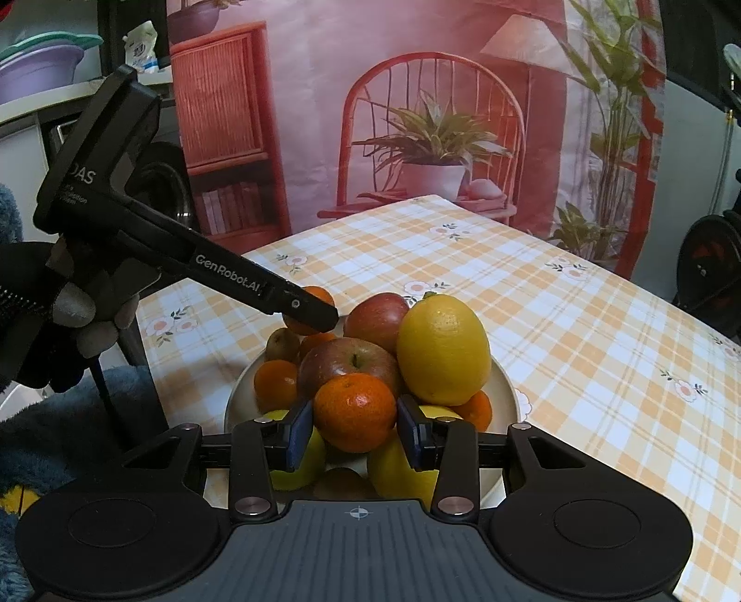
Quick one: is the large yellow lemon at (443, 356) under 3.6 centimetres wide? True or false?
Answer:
False
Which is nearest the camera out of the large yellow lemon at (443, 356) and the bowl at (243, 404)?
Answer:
large yellow lemon
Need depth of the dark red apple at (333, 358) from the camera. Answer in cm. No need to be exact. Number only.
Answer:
20
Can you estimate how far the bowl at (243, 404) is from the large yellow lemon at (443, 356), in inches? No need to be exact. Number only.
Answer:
6
